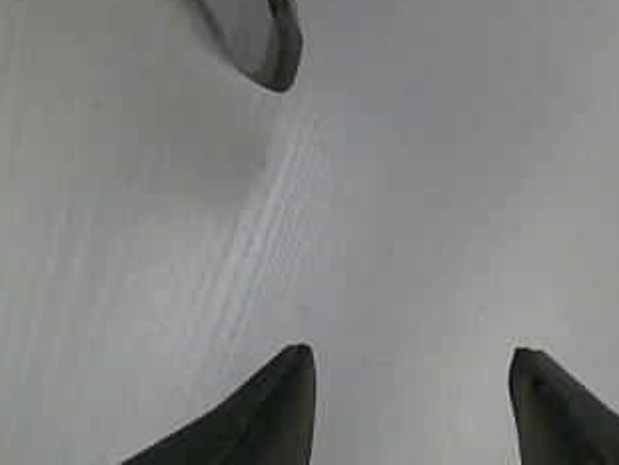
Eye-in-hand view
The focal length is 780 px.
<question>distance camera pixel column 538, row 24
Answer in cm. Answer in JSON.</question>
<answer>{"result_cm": 26.5}</answer>
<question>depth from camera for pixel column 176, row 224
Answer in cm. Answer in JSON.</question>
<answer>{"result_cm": 25.4}</answer>
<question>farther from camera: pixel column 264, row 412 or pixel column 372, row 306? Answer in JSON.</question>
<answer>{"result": "pixel column 372, row 306"}</answer>
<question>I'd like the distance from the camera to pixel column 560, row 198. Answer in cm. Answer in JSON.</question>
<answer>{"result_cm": 28.4}</answer>
